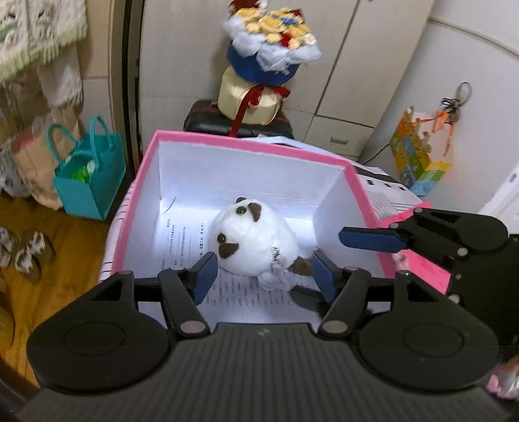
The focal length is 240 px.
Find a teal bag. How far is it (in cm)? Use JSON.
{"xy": [91, 175], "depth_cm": 63.3}
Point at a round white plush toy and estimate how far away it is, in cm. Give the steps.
Location: (256, 240)
Endpoints: (228, 272), (288, 224)
Span in the image = √((288 - 228)² + (272 - 224)²) = 77 px
Real span ≈ 7.2 cm
Distance = focal length × real span / span in the image = 240 × 7.2 / 77 = 22.4 cm
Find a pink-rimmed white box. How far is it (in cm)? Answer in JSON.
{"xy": [247, 144], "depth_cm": 22.8}
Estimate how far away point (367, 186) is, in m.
0.454
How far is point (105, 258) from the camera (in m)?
0.221
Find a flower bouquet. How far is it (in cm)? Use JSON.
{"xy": [269, 39], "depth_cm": 47.3}
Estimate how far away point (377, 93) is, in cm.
90.6
